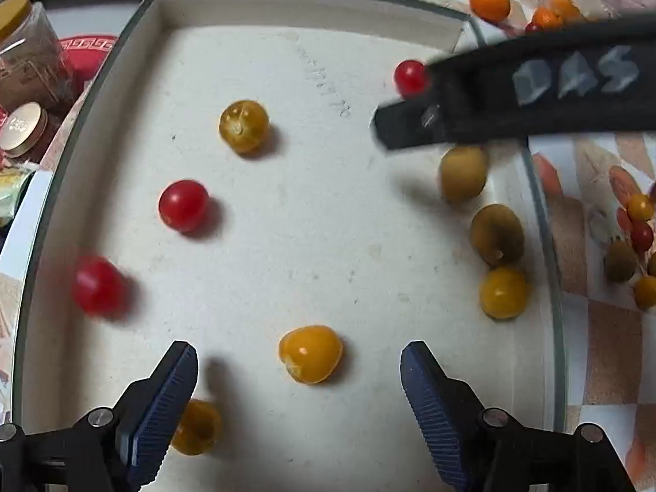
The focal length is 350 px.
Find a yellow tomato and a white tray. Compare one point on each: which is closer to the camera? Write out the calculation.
Yellow tomato: at (310, 353), depth ≈ 12.0 cm
White tray: at (204, 11), depth ≈ 18.6 cm
Compare the depths: 12.0 < 18.6
Closer: yellow tomato
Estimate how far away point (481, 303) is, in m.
0.141
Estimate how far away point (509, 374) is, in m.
0.136
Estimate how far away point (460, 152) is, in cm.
14.5
